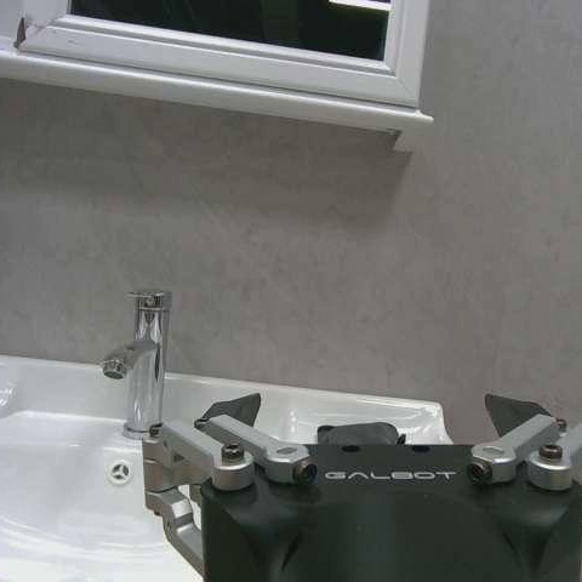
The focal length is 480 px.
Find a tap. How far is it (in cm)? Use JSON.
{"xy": [136, 360], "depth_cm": 52.9}
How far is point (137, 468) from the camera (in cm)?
55.1
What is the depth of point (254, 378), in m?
0.674
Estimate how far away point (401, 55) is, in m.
0.563
